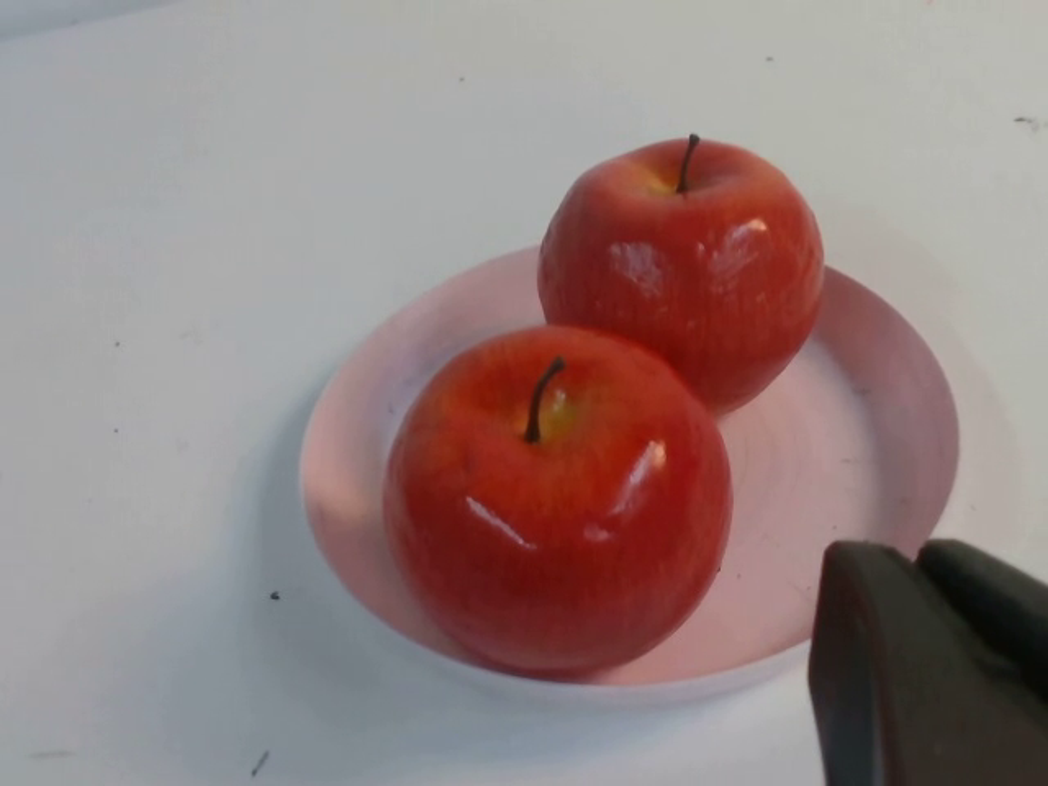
Using a camera-centered coordinate system with x right, y down, z forward, where is the apple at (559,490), in cm?
(0.9, 1.6, 20.8)
